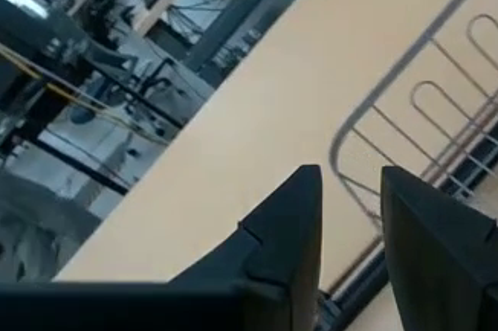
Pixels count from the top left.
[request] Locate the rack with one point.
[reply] (497, 115)
